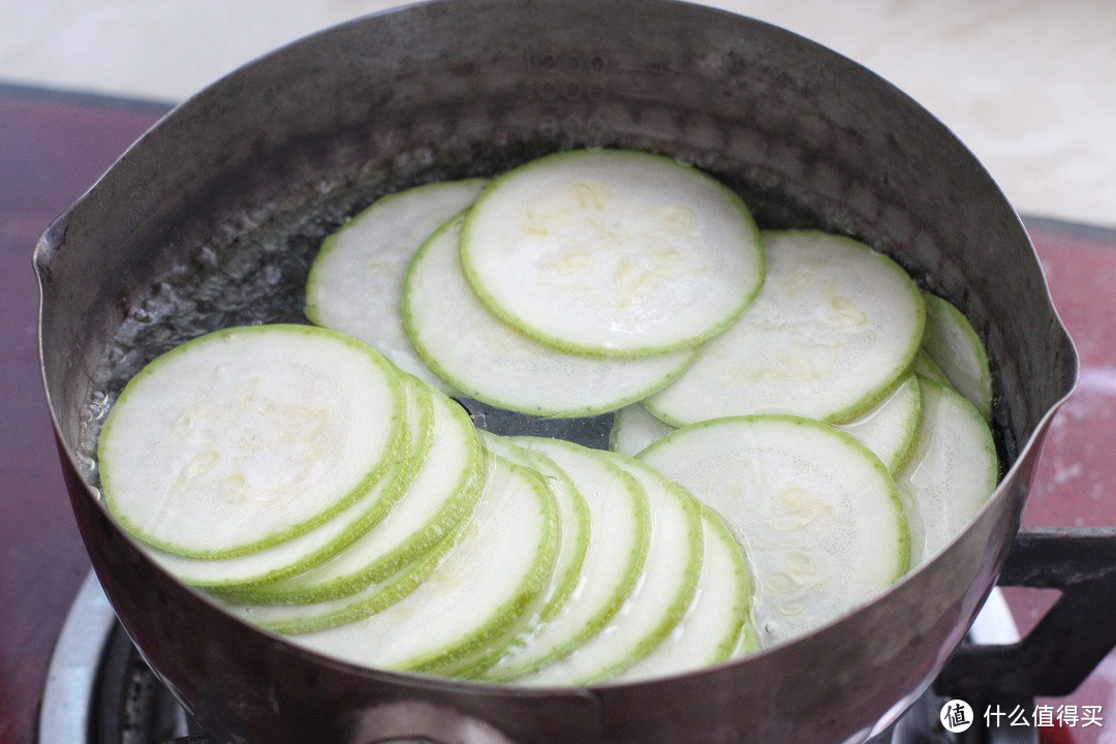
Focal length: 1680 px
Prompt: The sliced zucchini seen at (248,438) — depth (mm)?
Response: 323mm

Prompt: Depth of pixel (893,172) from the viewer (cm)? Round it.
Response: 36cm

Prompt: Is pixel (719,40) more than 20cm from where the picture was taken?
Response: Yes

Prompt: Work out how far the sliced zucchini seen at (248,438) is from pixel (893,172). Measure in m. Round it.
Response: 0.15m

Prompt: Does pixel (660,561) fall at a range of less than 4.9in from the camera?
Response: No

